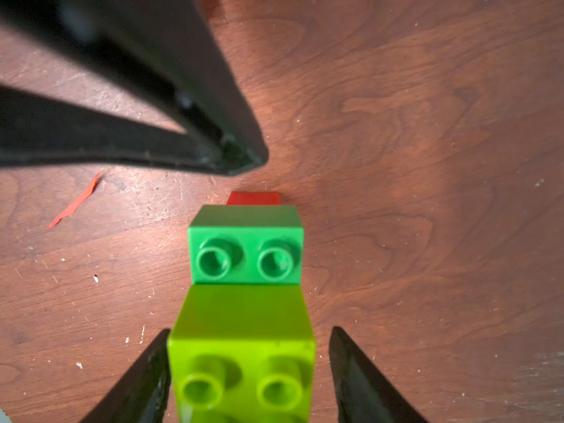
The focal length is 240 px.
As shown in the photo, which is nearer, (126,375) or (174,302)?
(126,375)

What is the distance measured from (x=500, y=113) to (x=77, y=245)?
11.45 inches

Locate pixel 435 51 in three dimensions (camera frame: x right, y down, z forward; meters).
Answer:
(0.083, -0.082, 0.141)

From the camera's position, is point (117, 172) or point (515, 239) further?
point (515, 239)

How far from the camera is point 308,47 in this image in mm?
133

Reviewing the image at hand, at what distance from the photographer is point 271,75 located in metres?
0.14

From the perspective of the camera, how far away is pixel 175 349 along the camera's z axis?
0.177ft

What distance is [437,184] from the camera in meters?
0.17

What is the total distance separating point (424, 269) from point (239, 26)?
0.635ft

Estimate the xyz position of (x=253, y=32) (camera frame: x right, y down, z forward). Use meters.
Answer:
(-0.016, -0.092, 0.128)

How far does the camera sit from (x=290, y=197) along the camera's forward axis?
0.528 ft

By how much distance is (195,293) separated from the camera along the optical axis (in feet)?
0.22

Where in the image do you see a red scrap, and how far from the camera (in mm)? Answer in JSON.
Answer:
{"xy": [73, 205], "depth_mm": 150}

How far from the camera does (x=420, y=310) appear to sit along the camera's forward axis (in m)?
0.20

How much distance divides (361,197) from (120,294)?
19.5cm

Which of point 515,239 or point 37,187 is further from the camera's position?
point 515,239

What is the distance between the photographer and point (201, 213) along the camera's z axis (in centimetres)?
7.6

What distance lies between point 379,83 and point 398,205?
0.240ft
